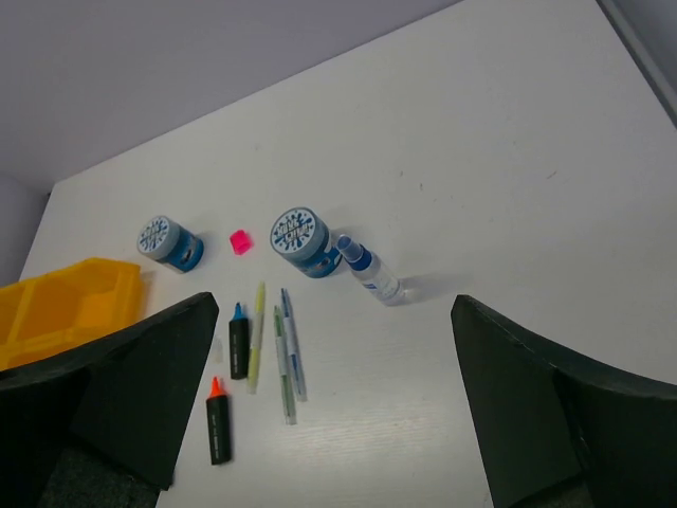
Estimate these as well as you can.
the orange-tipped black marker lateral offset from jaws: Left 14.6cm.
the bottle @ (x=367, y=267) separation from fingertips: 24.5cm.
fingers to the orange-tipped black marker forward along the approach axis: 9.6cm.
